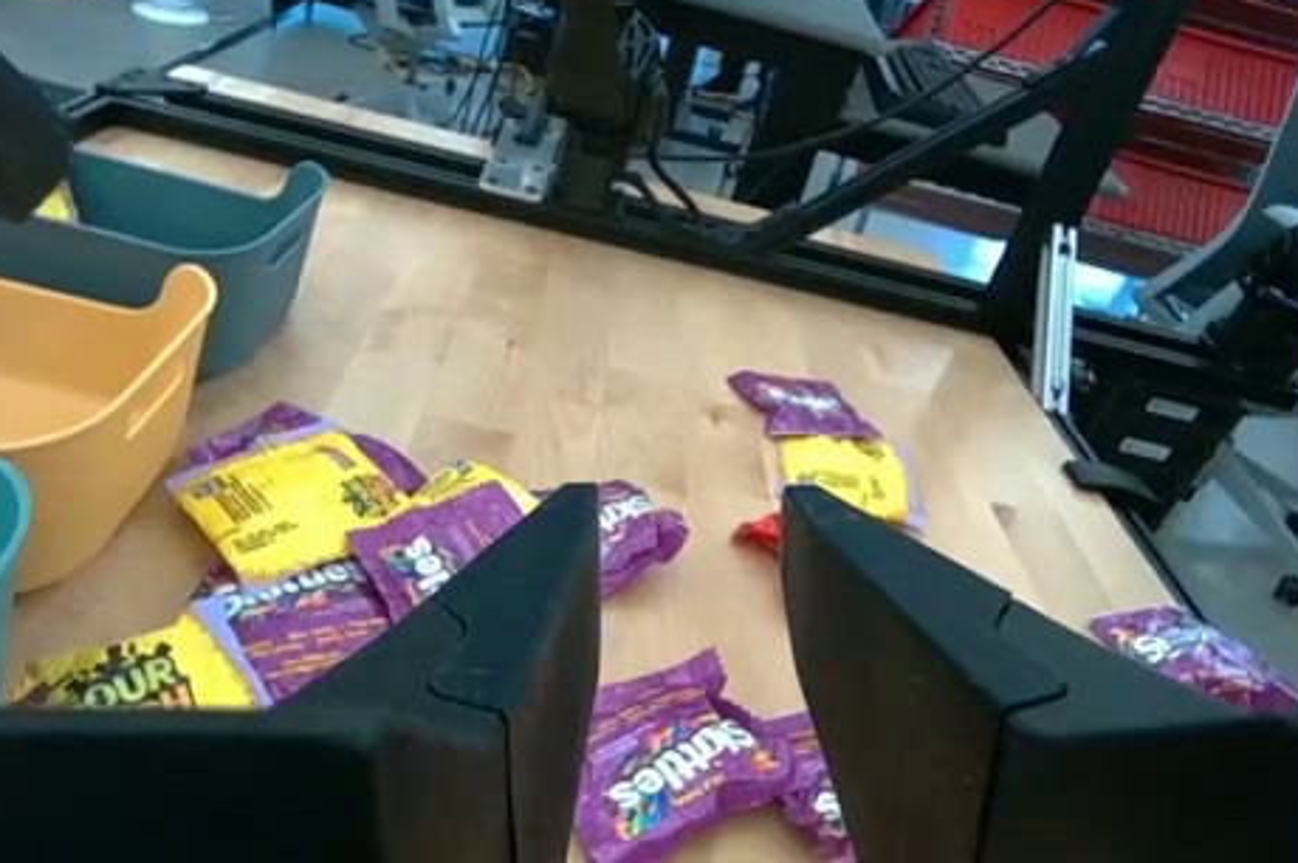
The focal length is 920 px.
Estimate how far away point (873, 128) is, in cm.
105.6
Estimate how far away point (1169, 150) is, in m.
2.773
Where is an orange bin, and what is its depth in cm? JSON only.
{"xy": [9, 370], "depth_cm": 40.5}
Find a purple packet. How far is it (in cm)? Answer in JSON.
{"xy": [1158, 635], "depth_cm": 45.7}
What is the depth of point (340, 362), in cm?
49.5
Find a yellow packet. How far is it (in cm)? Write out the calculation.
Location: (286, 497)
Endpoints: (208, 535), (379, 469)
Span in the image = √((379 - 208)² + (535 - 469)²) = 183 px
Actual span ≈ 7.2 cm
Depth = focal length · actual span / span in the image = 920 · 7.2 / 183 = 36.2 cm
